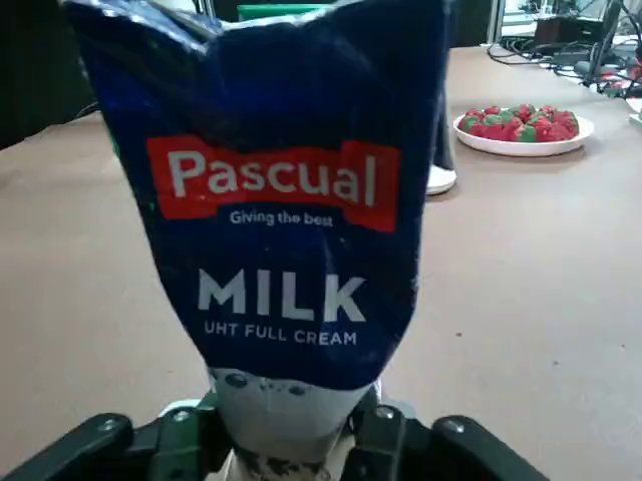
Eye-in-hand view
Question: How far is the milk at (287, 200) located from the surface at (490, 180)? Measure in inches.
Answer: 16.9 inches

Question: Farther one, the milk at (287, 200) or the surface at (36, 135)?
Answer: the surface at (36, 135)

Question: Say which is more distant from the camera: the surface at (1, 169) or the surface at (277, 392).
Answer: the surface at (1, 169)

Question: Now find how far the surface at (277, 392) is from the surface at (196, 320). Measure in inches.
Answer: 1.1 inches

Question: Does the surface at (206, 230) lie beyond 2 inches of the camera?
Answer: yep

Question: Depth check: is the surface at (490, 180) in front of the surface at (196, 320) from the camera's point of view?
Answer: nope

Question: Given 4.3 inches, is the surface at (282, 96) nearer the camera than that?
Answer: yep

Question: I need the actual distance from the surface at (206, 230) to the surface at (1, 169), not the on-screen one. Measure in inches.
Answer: 30.1 inches

